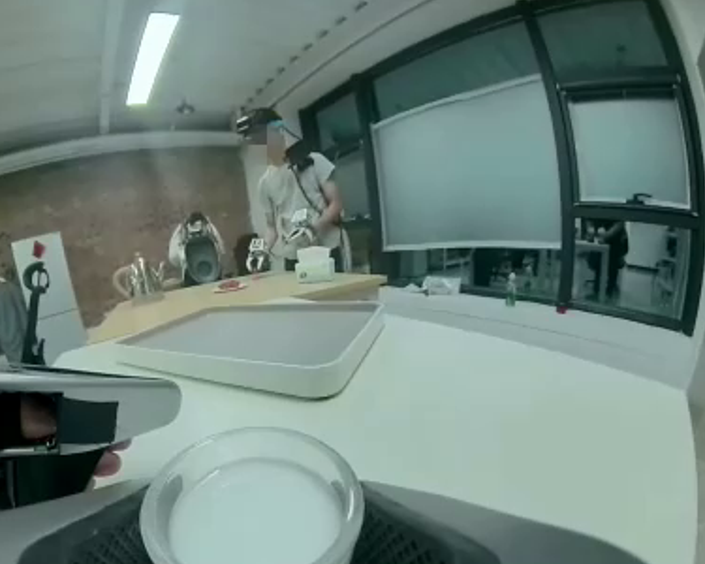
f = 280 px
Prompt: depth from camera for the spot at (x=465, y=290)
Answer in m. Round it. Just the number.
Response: 2.5

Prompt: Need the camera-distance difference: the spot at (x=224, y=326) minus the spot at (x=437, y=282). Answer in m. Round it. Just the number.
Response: -2.1

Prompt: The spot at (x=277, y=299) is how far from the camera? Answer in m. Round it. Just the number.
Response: 0.8

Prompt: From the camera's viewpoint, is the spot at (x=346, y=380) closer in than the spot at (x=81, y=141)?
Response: yes

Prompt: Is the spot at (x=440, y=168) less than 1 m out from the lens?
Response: no

